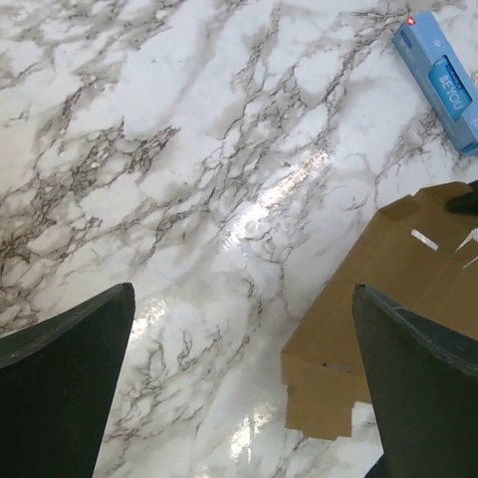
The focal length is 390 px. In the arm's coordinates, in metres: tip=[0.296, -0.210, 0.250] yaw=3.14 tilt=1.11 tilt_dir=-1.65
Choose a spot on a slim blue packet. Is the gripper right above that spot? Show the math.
Slim blue packet: pixel (445, 81)
Spot straight below the gripper: (216, 317)
Error right in the picture ≈ 0.251 m
Error up in the picture ≈ 0.259 m
Picture right, in the arm's axes = (cos(yaw), sin(yaw)) = (cos(3.14), sin(3.14)) = (-1.000, 0.002)
Picture up, in the arm's axes = (-sin(yaw), cos(yaw)) = (-0.002, -1.000)
Move = error right × picture right + error up × picture up = 0.251 × (-1.000, 0.002) + 0.259 × (-0.002, -1.000) = (-0.252, -0.258) m
Goal = tip + move = (0.296, -0.210) + (-0.252, -0.258) = (0.044, -0.468) m
Length of the move = √((-0.252)² + (-0.258)²) = 0.361 m
Lined up (within 0.02 m)? 0.361 ≥ 0.02, so no
